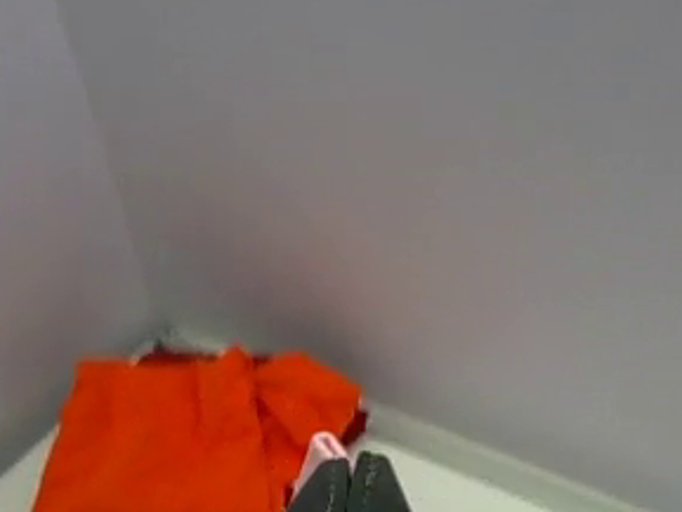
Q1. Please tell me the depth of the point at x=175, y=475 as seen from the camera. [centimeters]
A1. Approx. 82 centimetres.

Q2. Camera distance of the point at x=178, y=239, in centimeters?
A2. Approx. 96 centimetres.

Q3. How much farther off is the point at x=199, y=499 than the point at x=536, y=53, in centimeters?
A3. Approx. 20 centimetres.

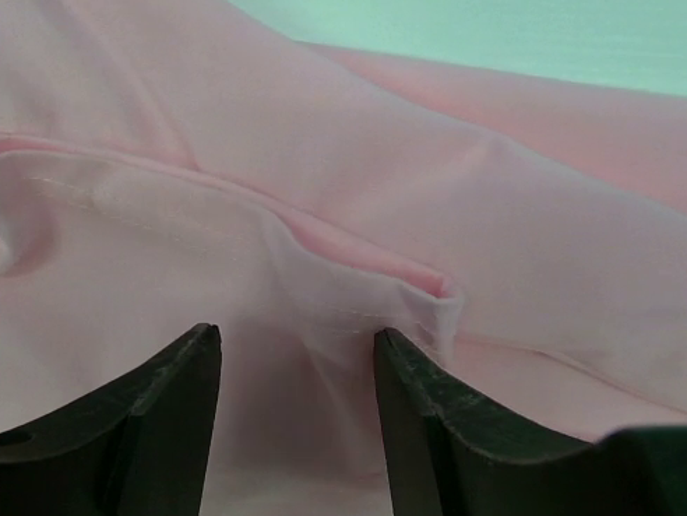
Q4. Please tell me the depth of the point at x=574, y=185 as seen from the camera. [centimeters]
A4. Approx. 16 centimetres.

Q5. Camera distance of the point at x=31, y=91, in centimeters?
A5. Approx. 17 centimetres.

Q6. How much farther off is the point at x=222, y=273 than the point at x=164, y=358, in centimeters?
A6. Approx. 5 centimetres.

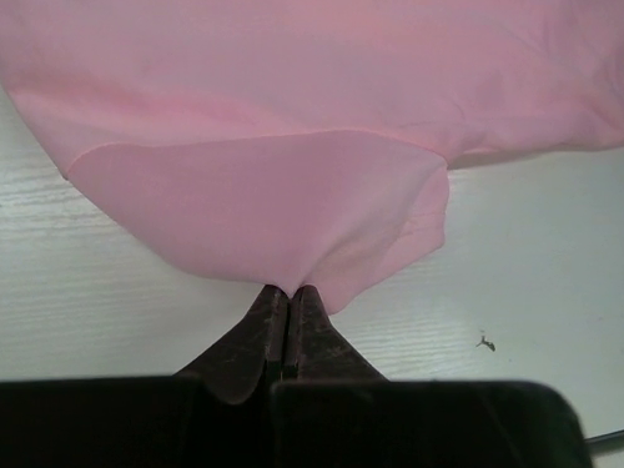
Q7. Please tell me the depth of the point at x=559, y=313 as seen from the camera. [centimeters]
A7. Approx. 30 centimetres.

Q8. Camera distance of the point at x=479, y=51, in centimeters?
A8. Approx. 28 centimetres.

